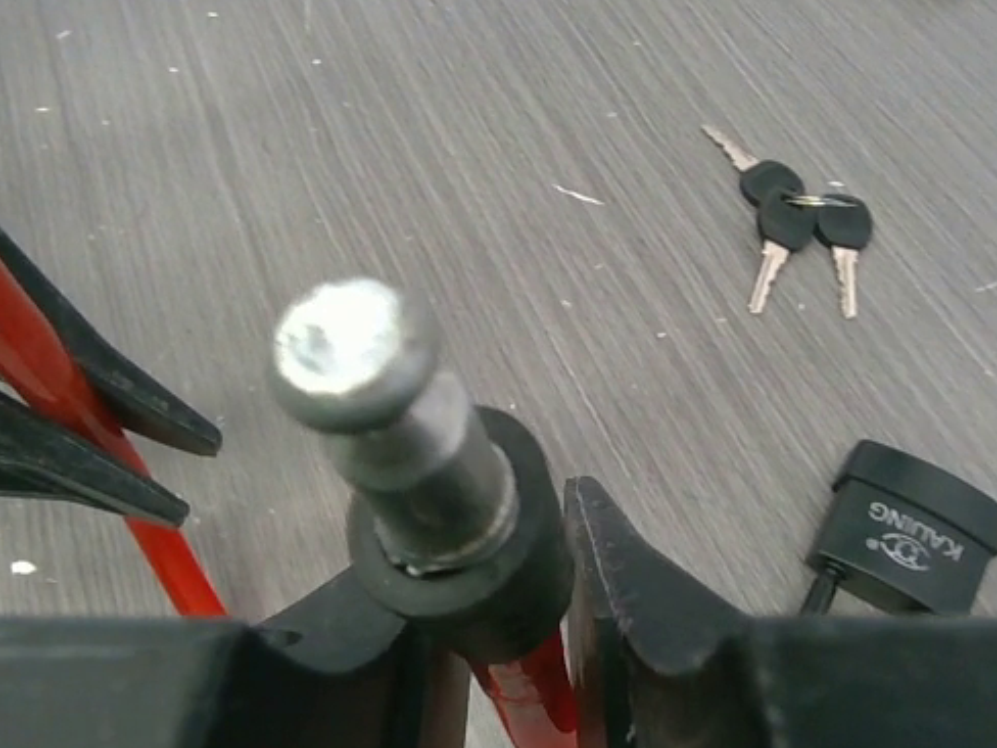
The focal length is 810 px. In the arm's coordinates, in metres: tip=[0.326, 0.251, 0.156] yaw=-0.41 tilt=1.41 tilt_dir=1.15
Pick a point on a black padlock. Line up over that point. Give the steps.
Black padlock: at (908, 538)
Going straight down, the gripper lands at: (508, 663)
Offset right in the image ≈ 0.133 m
Offset up in the image ≈ 0.035 m
Image right, in the arm's axes = (cos(yaw), sin(yaw)) = (cos(-0.41), sin(-0.41)) = (0.917, -0.399)
Image up, in the arm's axes = (-sin(yaw), cos(yaw)) = (0.399, 0.917)
Move = offset right * image right + offset up * image up = 0.133 * (0.917, -0.399) + 0.035 * (0.399, 0.917) = (0.136, -0.021) m
New position = tip + move = (0.326, 0.251) + (0.136, -0.021) = (0.462, 0.230) m
Distance to move = sqrt(0.136^2 + (-0.021)^2) = 0.138 m
Lined up before moving (within 0.02 m)? 0.138 >= 0.02, so no
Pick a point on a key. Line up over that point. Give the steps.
Key: at (844, 223)
Going straight down, the gripper lands at: (508, 663)
Offset right in the image ≈ 0.148 m
Offset up in the image ≈ 0.187 m
Image right, in the arm's axes = (cos(yaw), sin(yaw)) = (cos(-0.41), sin(-0.41)) = (0.917, -0.399)
Image up, in the arm's axes = (-sin(yaw), cos(yaw)) = (0.399, 0.917)
Move = offset right * image right + offset up * image up = 0.148 * (0.917, -0.399) + 0.187 * (0.399, 0.917) = (0.210, 0.112) m
New position = tip + move = (0.326, 0.251) + (0.210, 0.112) = (0.536, 0.363) m
Distance to move = sqrt(0.210^2 + 0.112^2) = 0.238 m
Lined up before moving (within 0.02 m)? 0.238 >= 0.02, so no
